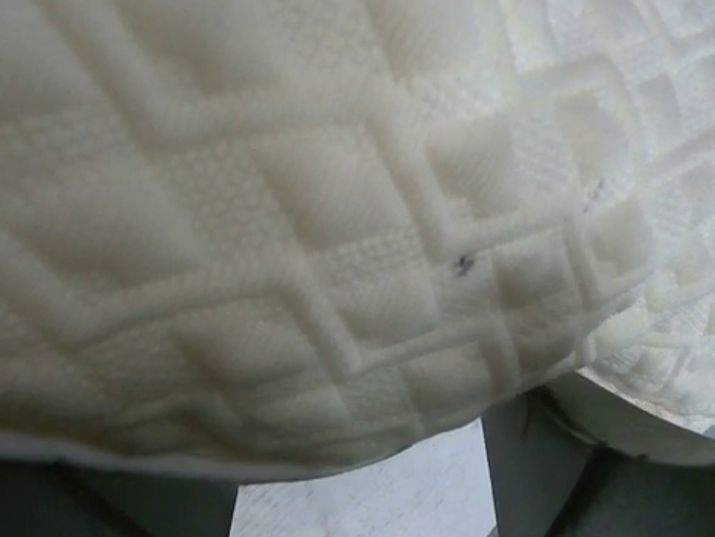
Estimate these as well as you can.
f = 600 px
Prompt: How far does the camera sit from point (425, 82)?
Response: 61 mm

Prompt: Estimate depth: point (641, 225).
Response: 77 mm

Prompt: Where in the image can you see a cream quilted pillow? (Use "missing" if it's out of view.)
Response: (364, 155)

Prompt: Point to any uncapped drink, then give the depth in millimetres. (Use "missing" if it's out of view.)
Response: missing

